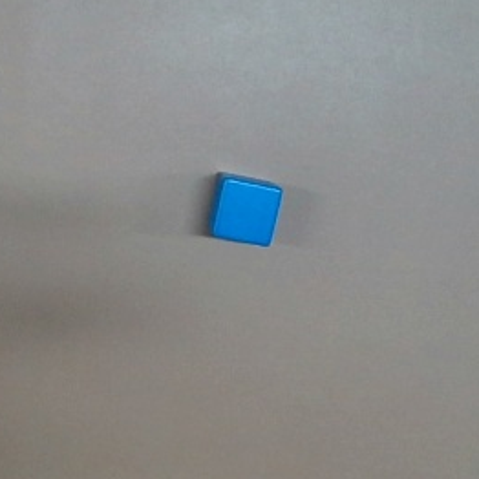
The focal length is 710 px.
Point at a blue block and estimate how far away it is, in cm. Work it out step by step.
Pixel: (245, 209)
Endpoints: (211, 204), (278, 216)
Apparent span = √((278 - 211)² + (216 - 204)²) = 68 px
Physical span ≈ 5.5 cm
Distance = focal length × physical span / apparent span = 710 × 5.5 / 68 = 57.4 cm
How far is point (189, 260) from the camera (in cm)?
63.7
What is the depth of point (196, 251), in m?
0.64
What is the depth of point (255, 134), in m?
0.61
